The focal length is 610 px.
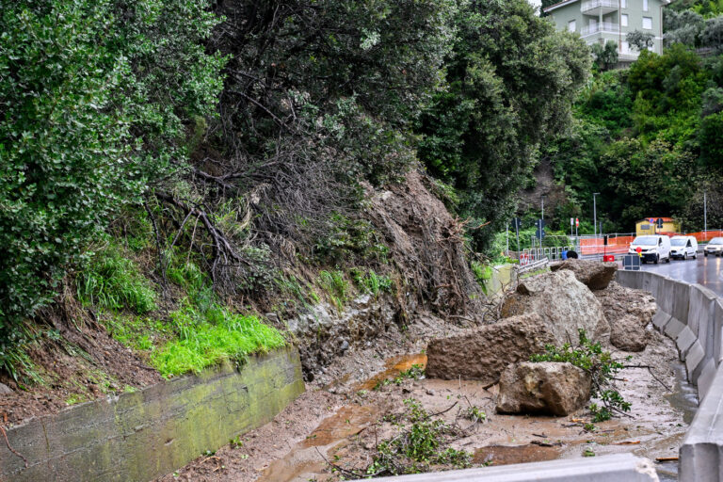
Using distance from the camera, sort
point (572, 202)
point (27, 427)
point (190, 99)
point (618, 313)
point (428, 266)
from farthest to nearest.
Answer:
point (572, 202) > point (428, 266) > point (618, 313) > point (190, 99) > point (27, 427)

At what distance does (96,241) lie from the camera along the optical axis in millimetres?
6074

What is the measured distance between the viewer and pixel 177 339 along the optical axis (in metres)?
6.69

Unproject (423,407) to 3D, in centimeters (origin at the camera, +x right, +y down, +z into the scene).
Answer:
(76, 205, 759)

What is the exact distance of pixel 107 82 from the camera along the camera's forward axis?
5.28 metres

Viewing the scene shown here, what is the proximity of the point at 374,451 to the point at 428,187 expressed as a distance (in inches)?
504

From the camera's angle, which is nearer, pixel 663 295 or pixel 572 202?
pixel 663 295

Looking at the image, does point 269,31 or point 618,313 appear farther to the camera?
point 618,313

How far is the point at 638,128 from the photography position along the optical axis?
228 ft

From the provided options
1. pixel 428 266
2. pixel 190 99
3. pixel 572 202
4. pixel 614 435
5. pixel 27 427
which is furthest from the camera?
pixel 572 202

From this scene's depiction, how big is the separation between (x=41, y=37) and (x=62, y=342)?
2590 mm

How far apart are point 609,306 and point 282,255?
763 centimetres

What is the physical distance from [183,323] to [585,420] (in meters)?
4.61

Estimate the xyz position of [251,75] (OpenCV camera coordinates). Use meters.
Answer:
(-1.82, -2.75, 10.23)

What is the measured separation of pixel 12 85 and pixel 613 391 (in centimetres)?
673

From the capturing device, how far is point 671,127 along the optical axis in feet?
221

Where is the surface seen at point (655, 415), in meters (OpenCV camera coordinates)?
(3.27, 1.94, 6.83)

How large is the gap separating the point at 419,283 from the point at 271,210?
5.67 meters

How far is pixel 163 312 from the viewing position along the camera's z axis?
7004 mm

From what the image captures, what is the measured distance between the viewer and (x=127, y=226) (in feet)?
25.3

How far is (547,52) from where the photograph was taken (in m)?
19.9

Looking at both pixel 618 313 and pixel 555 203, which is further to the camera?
pixel 555 203

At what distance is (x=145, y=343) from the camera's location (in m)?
6.23
